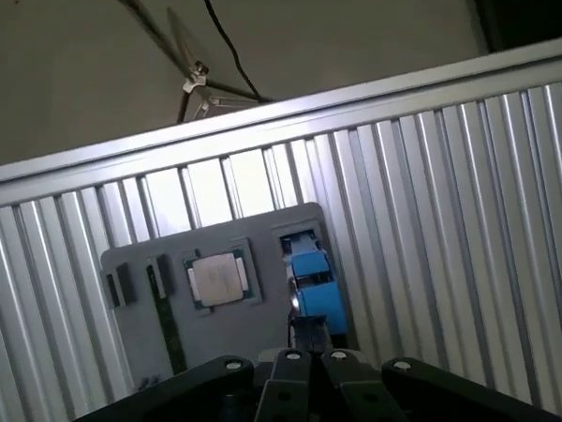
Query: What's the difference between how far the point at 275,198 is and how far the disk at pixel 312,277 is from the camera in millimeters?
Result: About 154 mm.
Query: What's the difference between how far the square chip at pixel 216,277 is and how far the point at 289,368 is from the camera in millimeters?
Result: About 217 mm.
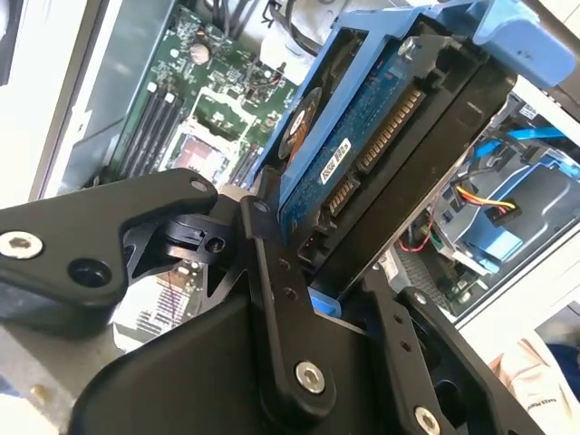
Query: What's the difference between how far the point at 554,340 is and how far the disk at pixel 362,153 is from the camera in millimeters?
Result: About 911 mm.
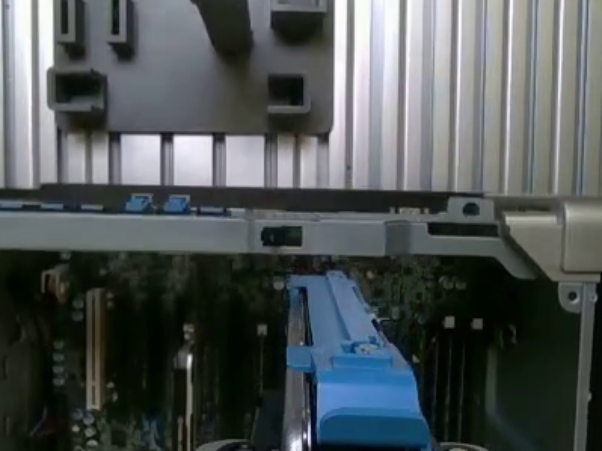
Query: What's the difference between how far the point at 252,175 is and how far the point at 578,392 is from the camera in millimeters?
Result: About 149 mm.
